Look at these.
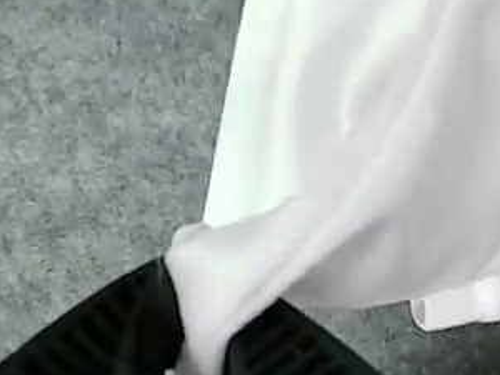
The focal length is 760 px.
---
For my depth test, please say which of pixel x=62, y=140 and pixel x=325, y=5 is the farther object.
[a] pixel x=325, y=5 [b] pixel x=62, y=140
b
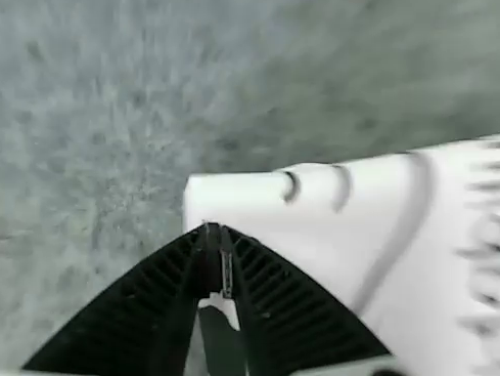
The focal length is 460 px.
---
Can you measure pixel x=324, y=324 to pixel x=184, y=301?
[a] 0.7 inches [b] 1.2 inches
b
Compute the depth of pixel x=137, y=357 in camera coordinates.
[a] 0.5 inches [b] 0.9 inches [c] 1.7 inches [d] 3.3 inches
d
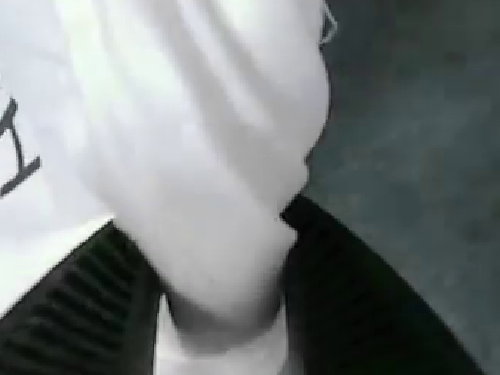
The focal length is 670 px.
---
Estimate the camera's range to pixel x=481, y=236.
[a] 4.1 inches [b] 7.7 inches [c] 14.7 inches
b
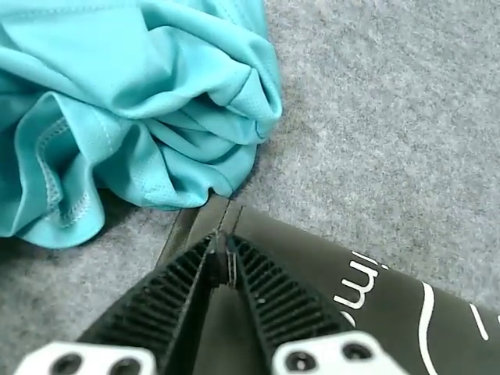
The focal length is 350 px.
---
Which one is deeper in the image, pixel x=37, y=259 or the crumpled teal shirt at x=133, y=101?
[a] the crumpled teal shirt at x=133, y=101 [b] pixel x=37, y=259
b
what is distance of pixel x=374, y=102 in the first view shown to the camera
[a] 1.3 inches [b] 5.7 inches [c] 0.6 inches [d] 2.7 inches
b
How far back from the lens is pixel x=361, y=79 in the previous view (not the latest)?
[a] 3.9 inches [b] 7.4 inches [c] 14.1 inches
b
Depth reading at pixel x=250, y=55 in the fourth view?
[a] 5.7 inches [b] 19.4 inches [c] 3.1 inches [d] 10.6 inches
a
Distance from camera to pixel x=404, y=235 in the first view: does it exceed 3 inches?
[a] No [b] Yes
b
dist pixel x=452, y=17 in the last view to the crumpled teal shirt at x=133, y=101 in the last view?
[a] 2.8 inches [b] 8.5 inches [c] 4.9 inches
b
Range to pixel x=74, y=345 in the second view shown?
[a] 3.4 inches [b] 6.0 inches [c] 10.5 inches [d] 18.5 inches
a
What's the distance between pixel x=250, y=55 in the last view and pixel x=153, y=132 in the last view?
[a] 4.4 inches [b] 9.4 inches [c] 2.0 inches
c
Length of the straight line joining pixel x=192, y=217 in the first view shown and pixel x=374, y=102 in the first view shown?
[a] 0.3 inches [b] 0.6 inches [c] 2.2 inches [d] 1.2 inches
c
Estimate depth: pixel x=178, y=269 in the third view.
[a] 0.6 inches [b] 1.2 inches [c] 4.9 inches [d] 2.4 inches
c
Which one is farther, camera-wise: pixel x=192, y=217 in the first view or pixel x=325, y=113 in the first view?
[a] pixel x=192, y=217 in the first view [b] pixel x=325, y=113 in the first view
a
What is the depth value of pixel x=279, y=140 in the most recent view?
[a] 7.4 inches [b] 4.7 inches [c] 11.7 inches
a
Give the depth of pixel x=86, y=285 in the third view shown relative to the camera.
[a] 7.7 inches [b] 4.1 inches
b
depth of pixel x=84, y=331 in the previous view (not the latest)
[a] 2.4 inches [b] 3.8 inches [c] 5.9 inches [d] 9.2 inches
b
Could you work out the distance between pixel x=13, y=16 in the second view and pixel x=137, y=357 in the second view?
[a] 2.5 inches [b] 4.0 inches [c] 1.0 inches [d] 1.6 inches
b
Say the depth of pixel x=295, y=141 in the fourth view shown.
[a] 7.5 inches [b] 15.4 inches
a
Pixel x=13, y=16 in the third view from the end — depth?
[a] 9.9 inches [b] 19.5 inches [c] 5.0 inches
c
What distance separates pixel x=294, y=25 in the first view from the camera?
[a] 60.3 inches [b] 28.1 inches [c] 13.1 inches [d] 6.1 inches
d
